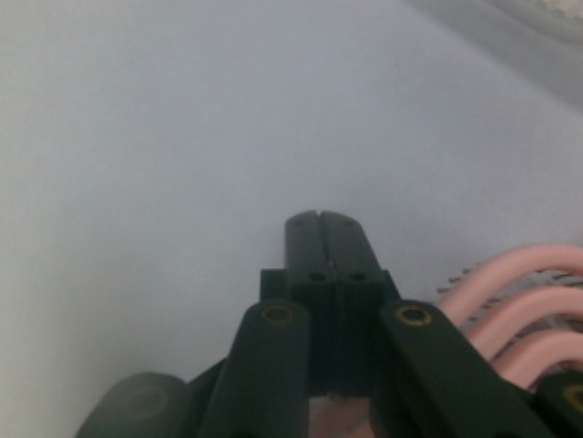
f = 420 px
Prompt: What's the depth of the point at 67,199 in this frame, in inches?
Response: 5.8 inches.

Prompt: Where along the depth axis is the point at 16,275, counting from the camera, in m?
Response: 0.143 meters.

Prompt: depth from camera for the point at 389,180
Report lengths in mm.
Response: 137 millimeters.

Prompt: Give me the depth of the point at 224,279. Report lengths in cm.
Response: 13.5 centimeters.

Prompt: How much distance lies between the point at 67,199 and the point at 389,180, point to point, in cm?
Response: 11.2 centimeters.

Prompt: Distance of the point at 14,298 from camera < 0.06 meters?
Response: Nope.

